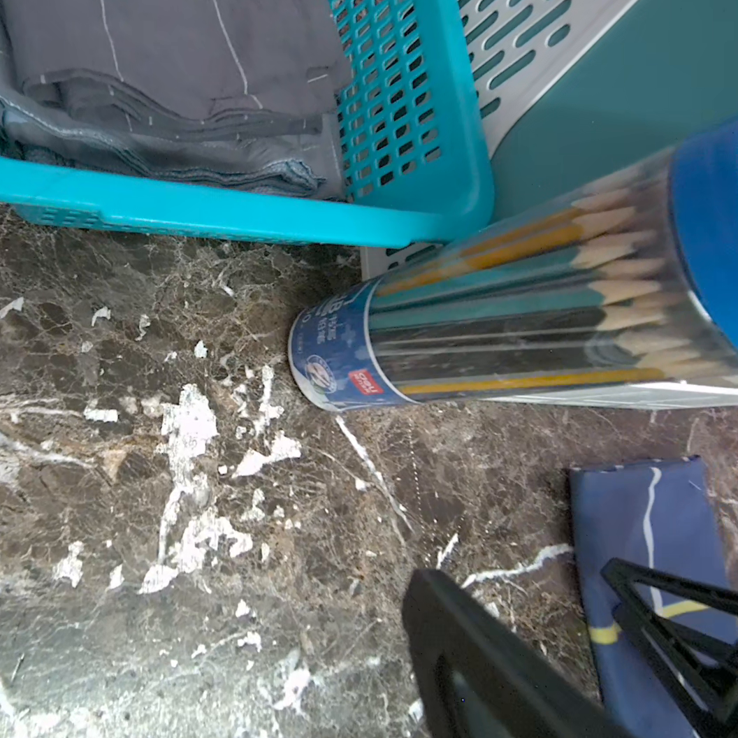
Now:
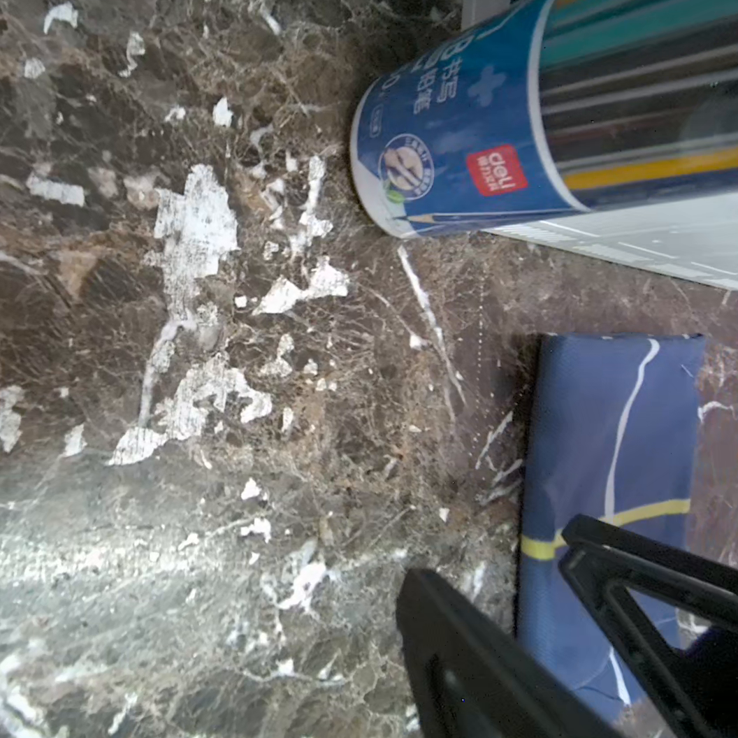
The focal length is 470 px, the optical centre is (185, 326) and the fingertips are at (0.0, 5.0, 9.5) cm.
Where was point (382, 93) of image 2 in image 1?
[302, 325]
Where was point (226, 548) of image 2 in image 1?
[227, 656]
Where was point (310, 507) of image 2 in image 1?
[291, 622]
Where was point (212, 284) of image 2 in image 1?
[202, 460]
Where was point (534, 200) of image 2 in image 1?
[392, 398]
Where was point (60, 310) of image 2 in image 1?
[105, 489]
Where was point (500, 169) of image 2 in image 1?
[367, 382]
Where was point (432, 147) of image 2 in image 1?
[330, 365]
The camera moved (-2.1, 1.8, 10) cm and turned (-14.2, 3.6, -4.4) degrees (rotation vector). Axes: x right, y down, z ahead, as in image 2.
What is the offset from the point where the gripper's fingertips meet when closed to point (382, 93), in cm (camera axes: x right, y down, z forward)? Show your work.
Same point in image 1: (302, 325)
Lens distortion: small, but non-square pixels can throw off triangulation
Estimated depth: about 18.2 cm
Right of the camera: about 7.7 cm
Down from the camera: about -8.4 cm
Offset = (right, down, depth) - fingertips = (7.7, -8.4, 18.2) - (0.0, 5.0, 9.5) = (7.7, -13.4, 8.7) cm
Would closing now pinch that exact spot? no
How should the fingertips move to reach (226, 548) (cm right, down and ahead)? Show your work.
Same point in image 1: (227, 656)
Lens distortion: small
Without the rotation = (227, 656) rotated by (14.2, -3.6, 4.4) degrees = (176, 506)
Disparity in x = 176 - 226 = -50 px
Pixels from centre = 176 - 185 = -9 px
Depth = (focal length * move right - pixels from centre * move ahead) / disparity = (470 * (-2.1) - (-9) * 10) / (-50) = (-987 - (-90)) / (-50) = -897 / (-50) = 17.9 cm
Right of the camera: about 1.5 cm
Down from the camera: about 7.9 cm
Offset = (right, down, depth) - fingertips = (1.5, 7.9, 17.9) - (0.0, 5.0, 9.5) = (1.5, 2.9, 8.4) cm
Would closing now pinch that exact spot? no
